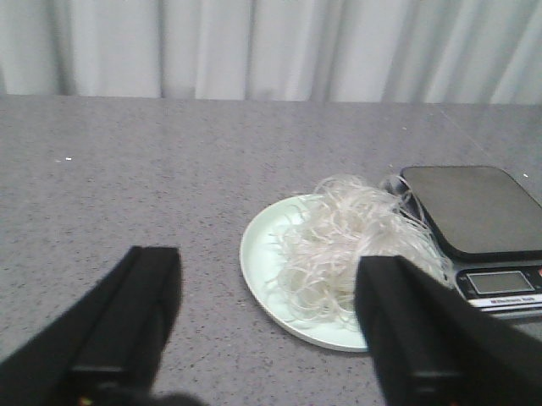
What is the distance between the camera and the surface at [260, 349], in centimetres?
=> 32.2 centimetres
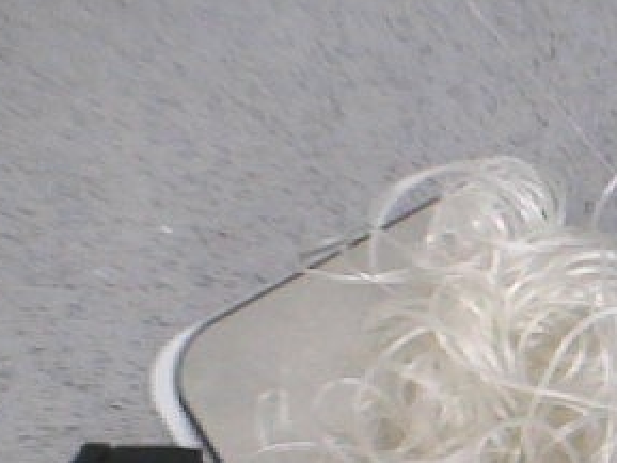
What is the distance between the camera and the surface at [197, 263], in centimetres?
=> 39.0 centimetres
